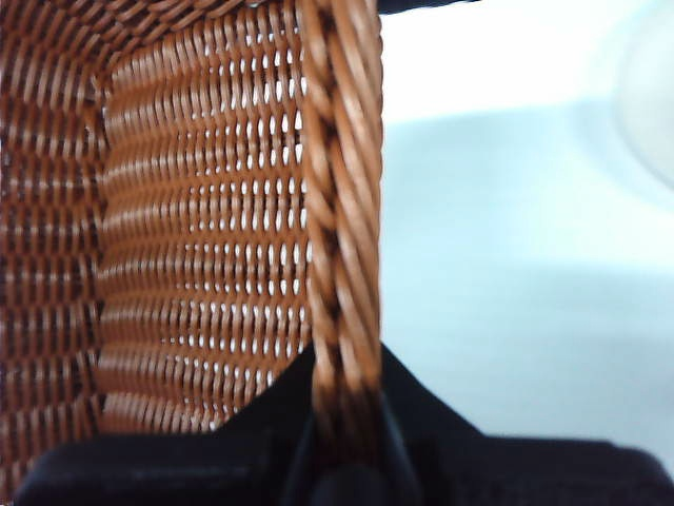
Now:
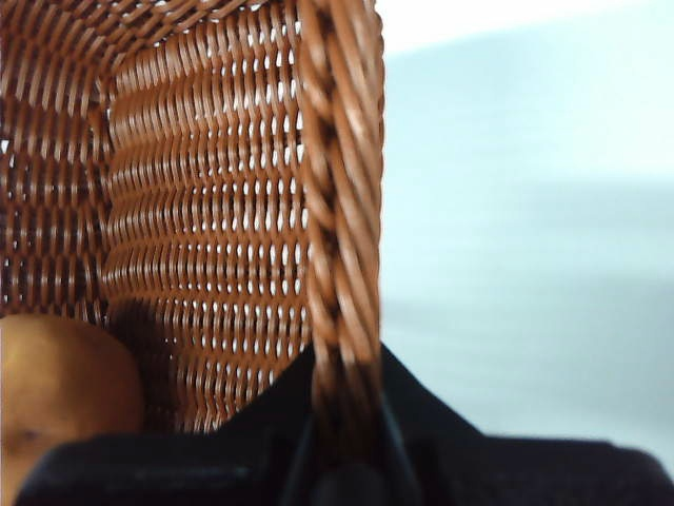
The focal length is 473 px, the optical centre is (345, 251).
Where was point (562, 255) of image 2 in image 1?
[460, 298]
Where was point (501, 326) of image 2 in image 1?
[414, 354]
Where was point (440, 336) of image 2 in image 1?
hidden
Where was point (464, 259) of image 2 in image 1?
[388, 301]
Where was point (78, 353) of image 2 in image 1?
[69, 354]
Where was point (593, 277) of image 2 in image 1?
[482, 315]
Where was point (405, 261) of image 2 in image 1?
hidden
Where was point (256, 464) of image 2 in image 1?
on the gripper
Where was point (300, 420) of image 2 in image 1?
on the gripper
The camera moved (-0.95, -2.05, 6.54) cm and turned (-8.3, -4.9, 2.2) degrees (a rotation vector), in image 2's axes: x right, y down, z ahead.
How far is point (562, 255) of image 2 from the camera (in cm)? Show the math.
Same point in image 1: (460, 298)
Lens distortion: small
Corrected for the turn = (460, 298) rotated by (8.3, 4.9, -2.2) degrees = (504, 224)
Parallax in x = 504 - 562 = -58 px
Pixels from centre = 504 - 345 = 159 px
Depth = (focal length * move right - pixels from centre * move ahead) / parallax = (473 * (-0.95) - 159 * 6.54) / (-58) = (-449.35 - 1039.86) / (-58) = -1489.21 / (-58) = 25.7 cm
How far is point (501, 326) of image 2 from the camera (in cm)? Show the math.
Same point in image 1: (414, 354)
Lens distortion: small
Corrected for the turn = (414, 354) rotated by (8.3, 4.9, -2.2) degrees = (457, 282)
Parallax in x = 457 - 501 = -44 px
Pixels from centre = 457 - 345 = 112 px
Depth = (focal length * move right - pixels from centre * move ahead) / parallax = (473 * (-0.95) - 112 * 6.54) / (-44) = (-449.35 - 732.48) / (-44) = -1181.83 / (-44) = 26.9 cm
